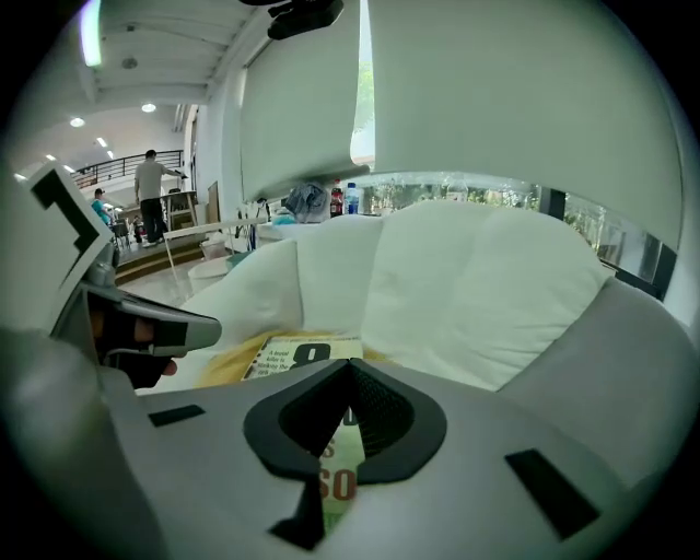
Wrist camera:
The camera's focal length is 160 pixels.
what depth is the spot at pixel (248, 256) at
Answer in cm.

41.7 cm

Of the spot at pixel (380, 228) and the spot at pixel (205, 323), is the latter farther from the camera? Reply YES or NO.

NO

quick q: the spot at pixel (244, 173) farther from cam than the spot at pixel (435, 166)? Reply YES or NO.

YES

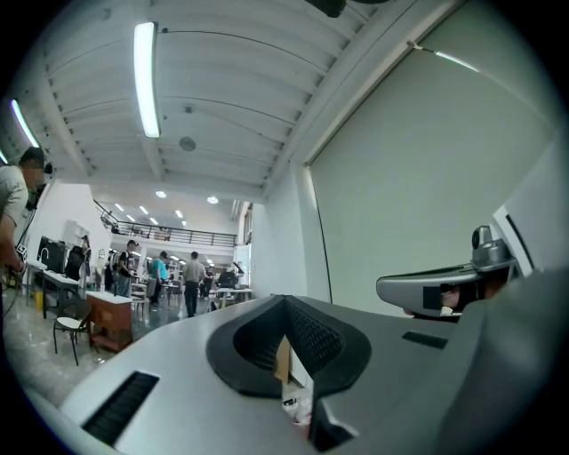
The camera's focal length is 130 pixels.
what depth is the spot at pixel (175, 240) at
Answer in cm.

375.8 cm

Of the spot at pixel (375, 190) and the spot at pixel (292, 121), is the latter farther from the camera? Reply YES or NO.

YES

quick q: the spot at pixel (232, 238) farther from cam than the spot at pixel (250, 147)? Reply YES or NO.

YES

